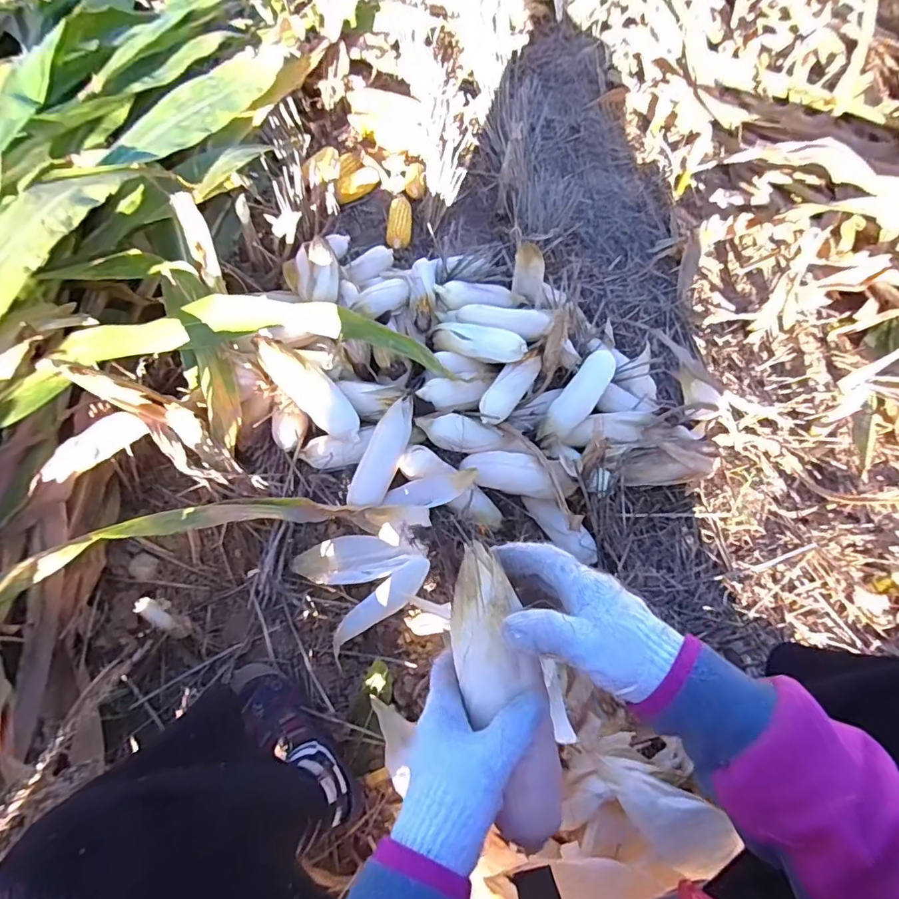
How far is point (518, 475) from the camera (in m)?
0.85
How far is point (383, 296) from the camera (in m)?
0.99
